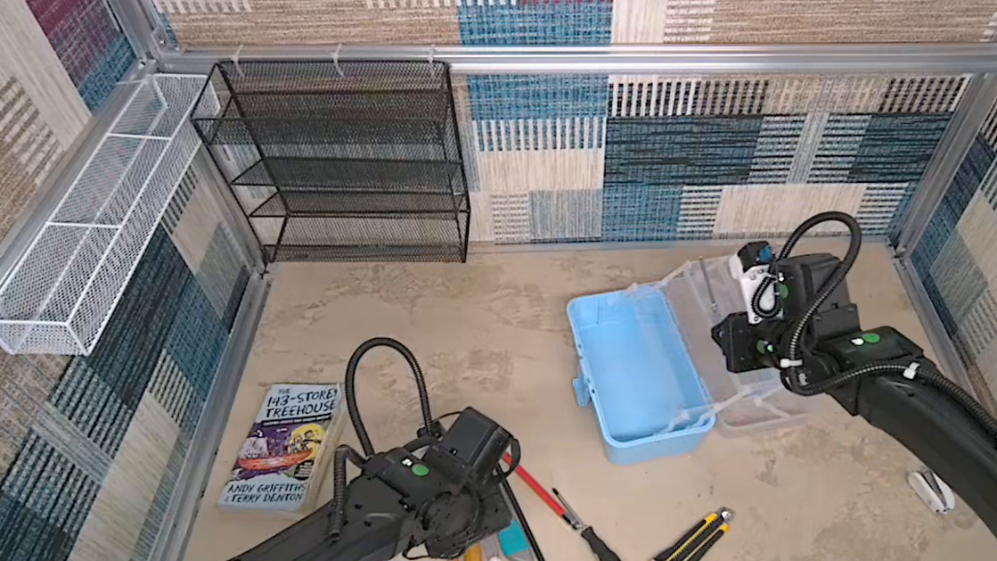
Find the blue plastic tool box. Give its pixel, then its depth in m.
(645, 393), 1.050 m
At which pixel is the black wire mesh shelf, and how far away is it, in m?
(377, 177), 1.162 m
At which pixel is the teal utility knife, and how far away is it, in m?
(515, 544), 0.886 m
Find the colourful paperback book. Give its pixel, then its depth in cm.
(287, 443), 96.5 cm
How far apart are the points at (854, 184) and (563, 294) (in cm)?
54.6
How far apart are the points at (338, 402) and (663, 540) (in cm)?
50.1
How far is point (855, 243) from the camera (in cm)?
67.1
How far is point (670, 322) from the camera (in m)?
1.037
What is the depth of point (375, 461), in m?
0.610
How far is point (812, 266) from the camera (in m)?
0.662
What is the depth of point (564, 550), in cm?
88.0
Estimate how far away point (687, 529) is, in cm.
90.1
